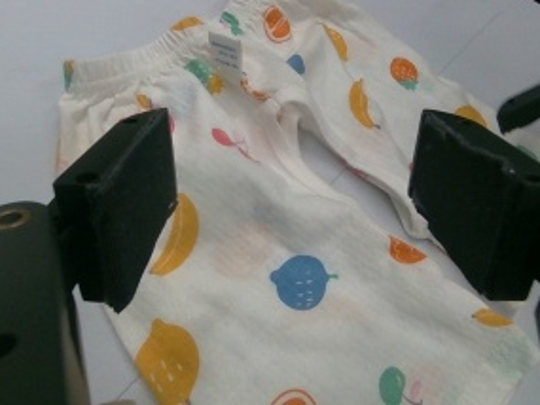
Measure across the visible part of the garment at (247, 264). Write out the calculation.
Actual span ~ 13.6 cm
Edges: (135, 361), (335, 190)
Span in the image = sqrt((335 - 135)**2 + (361 - 190)**2) = 263 px
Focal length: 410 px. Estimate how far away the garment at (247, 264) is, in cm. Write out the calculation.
Depth = focal length * actual span / span in the image = 410 * 13.6 / 263 = 21.2 cm
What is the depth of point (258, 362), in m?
0.18
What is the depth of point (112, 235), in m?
0.08
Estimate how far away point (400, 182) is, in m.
0.25
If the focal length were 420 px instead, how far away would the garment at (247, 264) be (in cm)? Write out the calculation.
Depth = focal length * actual span / span in the image = 420 * 13.6 / 263 = 21.7 cm
